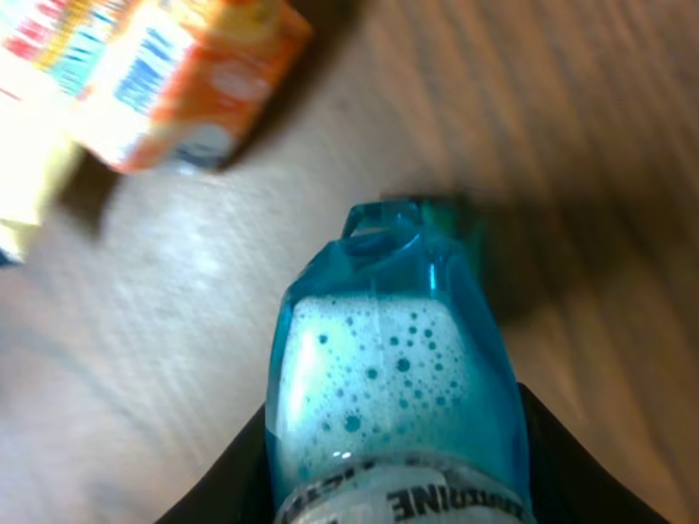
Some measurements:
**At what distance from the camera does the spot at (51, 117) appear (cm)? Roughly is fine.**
18 centimeters

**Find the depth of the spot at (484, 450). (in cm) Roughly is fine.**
7 centimeters

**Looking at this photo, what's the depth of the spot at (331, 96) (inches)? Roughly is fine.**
7 inches

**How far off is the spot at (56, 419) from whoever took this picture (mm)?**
246 millimeters

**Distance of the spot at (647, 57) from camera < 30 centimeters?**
yes

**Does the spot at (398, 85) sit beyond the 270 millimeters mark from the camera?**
no

